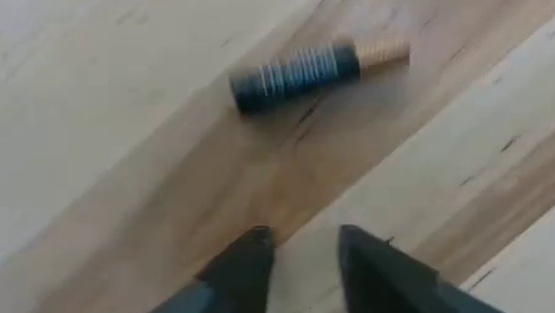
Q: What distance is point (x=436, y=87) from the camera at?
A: 0.106 metres.
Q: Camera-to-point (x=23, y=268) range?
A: 0.098 metres.
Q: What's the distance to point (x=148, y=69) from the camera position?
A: 0.096 metres.
